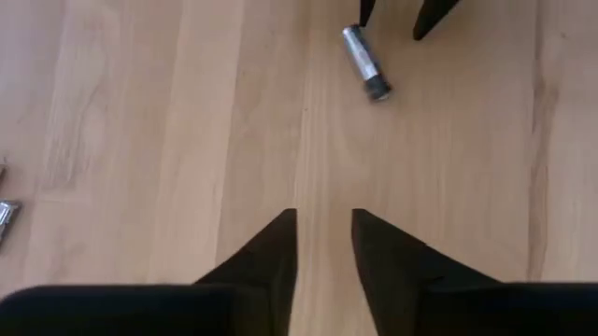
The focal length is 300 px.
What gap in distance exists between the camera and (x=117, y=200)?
0.215m

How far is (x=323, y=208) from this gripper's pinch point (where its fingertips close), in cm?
8.8

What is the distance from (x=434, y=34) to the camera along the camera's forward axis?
0.201m

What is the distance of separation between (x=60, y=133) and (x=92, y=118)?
0.028 m

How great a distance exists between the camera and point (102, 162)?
219 mm

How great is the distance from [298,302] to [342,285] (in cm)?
3.1

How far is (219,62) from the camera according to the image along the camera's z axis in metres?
0.216

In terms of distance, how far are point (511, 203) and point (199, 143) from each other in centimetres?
20.7

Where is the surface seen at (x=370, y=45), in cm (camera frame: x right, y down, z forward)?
(4.7, -8.6, 20.5)

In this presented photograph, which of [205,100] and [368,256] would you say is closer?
[368,256]

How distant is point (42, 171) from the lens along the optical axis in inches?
8.82

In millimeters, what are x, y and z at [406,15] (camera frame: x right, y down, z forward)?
(72, -106, 204)

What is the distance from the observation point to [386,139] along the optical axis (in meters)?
0.198

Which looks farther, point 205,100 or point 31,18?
point 31,18

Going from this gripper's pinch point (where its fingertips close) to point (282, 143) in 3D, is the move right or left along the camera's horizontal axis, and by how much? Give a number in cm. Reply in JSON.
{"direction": "left", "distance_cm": 2.3}

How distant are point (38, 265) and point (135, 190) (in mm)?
90

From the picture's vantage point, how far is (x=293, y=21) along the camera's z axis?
213mm

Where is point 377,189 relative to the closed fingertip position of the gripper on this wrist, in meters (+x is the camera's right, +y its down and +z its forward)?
(0.039, -0.008, 0.085)

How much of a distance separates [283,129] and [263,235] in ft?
0.435

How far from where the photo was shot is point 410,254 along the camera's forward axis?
0.071 metres

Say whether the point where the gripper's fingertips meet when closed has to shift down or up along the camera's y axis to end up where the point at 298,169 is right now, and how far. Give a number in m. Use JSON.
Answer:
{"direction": "up", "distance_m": 0.020}

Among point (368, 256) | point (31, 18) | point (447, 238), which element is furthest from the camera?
point (31, 18)

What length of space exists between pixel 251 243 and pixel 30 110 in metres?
0.258

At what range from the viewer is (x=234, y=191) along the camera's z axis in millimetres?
206

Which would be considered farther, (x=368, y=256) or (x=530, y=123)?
(x=530, y=123)

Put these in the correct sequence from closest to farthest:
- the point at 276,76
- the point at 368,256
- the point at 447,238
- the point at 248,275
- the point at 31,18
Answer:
the point at 248,275, the point at 368,256, the point at 447,238, the point at 276,76, the point at 31,18

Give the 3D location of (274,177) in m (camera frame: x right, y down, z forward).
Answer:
(-0.018, 0.004, 0.204)
